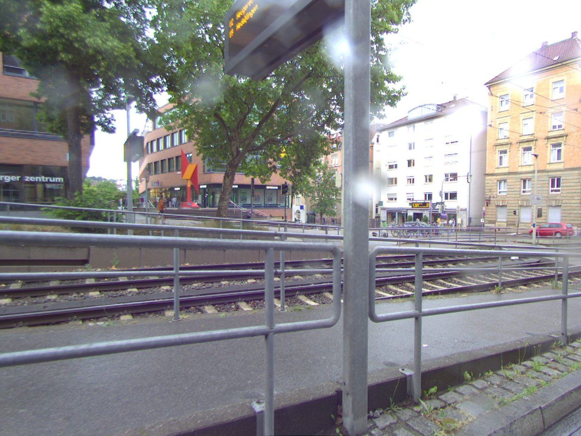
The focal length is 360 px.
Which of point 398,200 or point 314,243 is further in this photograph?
point 398,200

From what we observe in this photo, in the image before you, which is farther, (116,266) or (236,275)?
(116,266)

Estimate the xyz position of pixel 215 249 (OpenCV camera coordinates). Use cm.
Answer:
(-228, 93, 1107)

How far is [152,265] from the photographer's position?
9730 mm

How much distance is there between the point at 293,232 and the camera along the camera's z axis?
4.33 metres

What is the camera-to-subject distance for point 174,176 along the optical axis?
49.3m

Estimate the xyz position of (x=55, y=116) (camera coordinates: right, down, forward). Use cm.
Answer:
(-964, -401, 1520)

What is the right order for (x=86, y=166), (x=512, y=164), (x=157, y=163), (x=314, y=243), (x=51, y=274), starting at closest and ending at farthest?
(x=314, y=243) → (x=51, y=274) → (x=86, y=166) → (x=512, y=164) → (x=157, y=163)

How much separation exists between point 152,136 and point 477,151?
49.3m

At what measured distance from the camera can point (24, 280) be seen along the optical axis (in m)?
7.79

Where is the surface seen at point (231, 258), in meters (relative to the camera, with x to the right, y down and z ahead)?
(-1.85, 1.22, 11.36)

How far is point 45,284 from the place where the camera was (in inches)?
307

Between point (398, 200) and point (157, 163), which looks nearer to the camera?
point (157, 163)

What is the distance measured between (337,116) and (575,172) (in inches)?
1964

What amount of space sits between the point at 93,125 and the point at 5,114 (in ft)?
43.6

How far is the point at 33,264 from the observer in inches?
346

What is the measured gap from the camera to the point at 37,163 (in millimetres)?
22987

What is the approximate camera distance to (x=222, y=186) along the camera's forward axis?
19032 millimetres

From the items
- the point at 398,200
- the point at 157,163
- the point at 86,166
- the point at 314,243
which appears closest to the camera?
the point at 314,243

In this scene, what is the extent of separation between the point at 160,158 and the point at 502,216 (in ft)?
161

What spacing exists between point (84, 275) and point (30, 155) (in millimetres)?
18856

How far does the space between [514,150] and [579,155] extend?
7402mm

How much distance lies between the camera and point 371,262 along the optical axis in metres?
11.0
